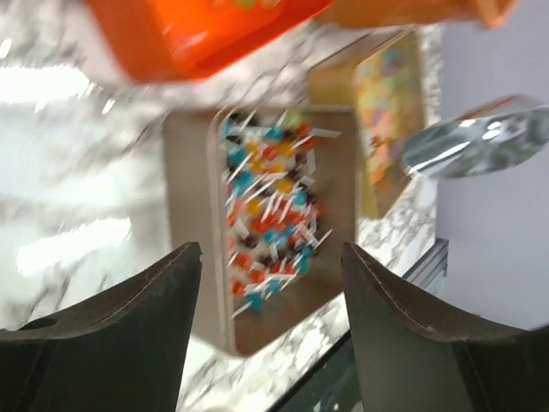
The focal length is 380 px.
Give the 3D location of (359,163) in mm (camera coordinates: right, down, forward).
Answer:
(88, -43, 392)

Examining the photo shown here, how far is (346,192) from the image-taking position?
0.392 metres

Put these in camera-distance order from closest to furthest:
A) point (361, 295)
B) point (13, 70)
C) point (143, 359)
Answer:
point (143, 359)
point (361, 295)
point (13, 70)

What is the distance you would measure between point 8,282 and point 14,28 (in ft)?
0.438

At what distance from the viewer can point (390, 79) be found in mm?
511

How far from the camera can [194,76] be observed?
22.1cm

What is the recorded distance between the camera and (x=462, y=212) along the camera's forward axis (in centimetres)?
80.7

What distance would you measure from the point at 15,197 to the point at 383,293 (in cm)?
20.4

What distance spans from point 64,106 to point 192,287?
0.501 ft

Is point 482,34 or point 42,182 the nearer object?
point 42,182

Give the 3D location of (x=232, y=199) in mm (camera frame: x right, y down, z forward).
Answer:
(-35, -6, 320)

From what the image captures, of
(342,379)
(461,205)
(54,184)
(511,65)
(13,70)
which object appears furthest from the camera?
(461,205)

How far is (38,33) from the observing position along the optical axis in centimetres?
20.7

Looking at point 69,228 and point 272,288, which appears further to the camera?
point 272,288

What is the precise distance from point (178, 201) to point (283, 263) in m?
0.148

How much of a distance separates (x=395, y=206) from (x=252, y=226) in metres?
0.350

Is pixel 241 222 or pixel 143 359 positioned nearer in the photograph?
pixel 143 359

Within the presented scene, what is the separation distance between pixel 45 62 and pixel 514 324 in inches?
36.87

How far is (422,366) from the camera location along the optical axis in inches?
2.42

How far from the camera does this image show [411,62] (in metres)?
0.496

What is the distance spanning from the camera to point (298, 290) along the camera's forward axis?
39.3cm

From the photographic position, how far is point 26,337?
0.061m

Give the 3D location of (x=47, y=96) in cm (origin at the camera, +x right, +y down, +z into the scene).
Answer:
(-12.6, -6.1, 21.4)
